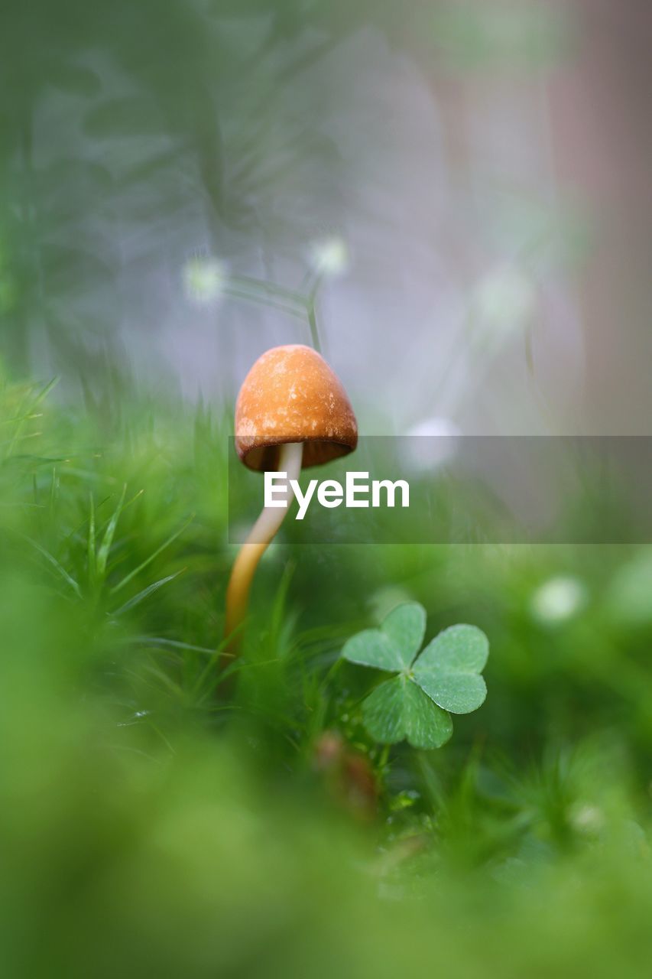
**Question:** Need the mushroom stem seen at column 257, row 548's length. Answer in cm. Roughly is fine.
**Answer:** 4

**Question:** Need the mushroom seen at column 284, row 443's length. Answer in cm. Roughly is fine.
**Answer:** 5

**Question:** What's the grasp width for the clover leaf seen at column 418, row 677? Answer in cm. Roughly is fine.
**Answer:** 2

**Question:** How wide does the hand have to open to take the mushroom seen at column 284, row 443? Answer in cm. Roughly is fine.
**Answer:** 2

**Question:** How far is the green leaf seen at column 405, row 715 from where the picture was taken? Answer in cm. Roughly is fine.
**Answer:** 12

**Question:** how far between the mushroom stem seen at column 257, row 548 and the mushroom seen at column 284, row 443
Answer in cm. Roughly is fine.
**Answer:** 2

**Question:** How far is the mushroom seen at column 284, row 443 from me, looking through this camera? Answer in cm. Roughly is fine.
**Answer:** 14

